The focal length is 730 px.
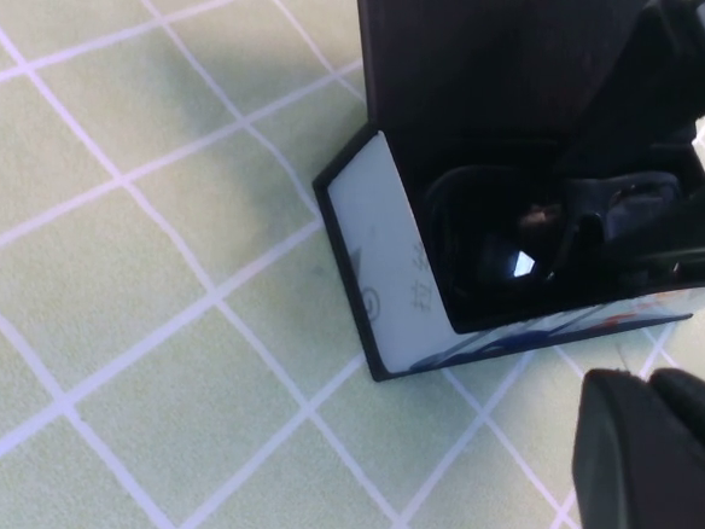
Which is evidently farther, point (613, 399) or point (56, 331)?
point (56, 331)

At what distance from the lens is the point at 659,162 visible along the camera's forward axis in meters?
0.274

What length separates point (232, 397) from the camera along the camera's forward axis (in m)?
0.186

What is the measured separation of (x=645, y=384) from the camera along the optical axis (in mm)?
104

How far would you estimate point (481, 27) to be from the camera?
22.6 centimetres

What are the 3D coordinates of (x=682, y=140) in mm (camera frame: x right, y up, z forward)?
(128, 48, 284)

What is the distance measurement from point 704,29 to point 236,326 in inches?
5.68

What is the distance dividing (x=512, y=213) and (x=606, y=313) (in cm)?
4.5

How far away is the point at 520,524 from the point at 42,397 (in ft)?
0.465

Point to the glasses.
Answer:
(511,243)

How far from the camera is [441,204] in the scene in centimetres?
22.0

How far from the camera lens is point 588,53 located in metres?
0.251

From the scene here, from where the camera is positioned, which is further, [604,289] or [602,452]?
[604,289]

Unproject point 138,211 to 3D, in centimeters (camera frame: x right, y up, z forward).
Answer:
(-5.7, 1.4, 19.5)

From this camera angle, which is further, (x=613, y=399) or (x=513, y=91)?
(x=513, y=91)

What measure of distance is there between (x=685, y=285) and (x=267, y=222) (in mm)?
136

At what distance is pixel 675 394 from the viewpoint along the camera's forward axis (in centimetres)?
10.1

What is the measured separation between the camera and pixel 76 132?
196 mm
